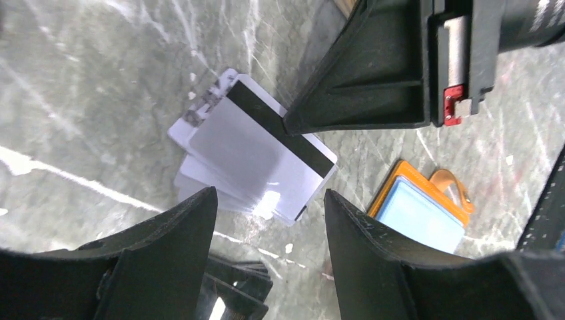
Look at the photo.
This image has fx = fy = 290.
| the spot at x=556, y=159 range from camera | 12 in |
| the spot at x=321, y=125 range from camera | 7 in |
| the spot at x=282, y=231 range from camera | 8 in |
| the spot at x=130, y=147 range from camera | 6 in |
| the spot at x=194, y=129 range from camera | 7 in |
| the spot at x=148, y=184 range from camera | 7 in |
